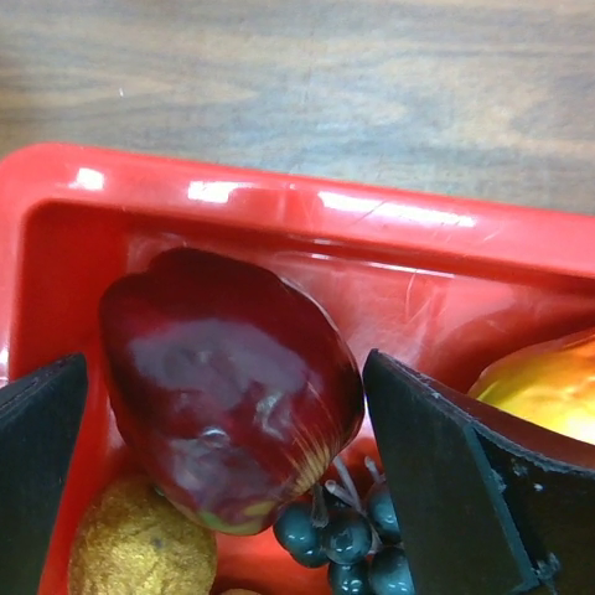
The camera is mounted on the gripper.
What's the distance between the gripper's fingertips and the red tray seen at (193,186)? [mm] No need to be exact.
Around 58 mm.
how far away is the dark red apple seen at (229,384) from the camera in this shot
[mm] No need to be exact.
Around 122 mm.
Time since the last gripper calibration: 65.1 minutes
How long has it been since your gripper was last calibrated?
65.1 minutes
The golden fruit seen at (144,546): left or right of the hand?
Left.
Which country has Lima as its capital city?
Peru
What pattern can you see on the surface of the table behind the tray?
Streaky wood grain
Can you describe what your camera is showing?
I see a shiny dark red apple between two dark gripper fingers, in a red tray with other fruit, on a wood-grain surface.
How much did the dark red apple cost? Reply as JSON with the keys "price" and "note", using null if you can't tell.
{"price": null, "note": "I can't tell the price from the photo."}
